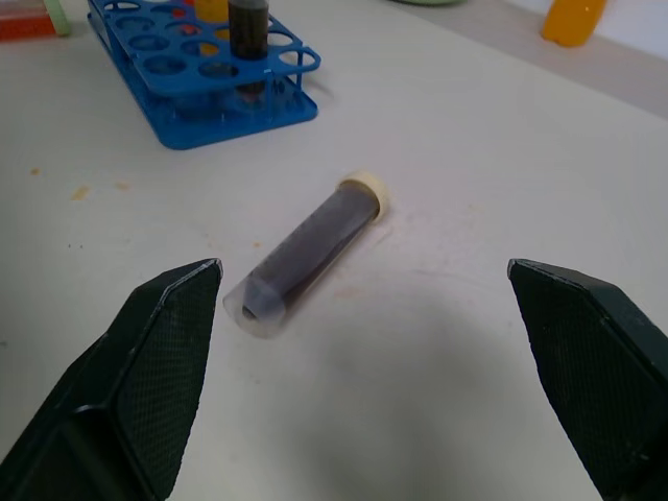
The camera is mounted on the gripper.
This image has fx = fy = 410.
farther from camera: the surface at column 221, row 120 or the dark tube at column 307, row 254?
The surface at column 221, row 120
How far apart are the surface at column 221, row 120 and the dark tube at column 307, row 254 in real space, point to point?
0.159 m
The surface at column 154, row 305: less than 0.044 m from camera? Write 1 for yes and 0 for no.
0
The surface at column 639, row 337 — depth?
0.063 m
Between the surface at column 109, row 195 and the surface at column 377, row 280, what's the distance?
0.171 m
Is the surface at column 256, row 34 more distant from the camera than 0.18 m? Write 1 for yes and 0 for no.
1
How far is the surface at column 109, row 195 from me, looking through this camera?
0.252 m
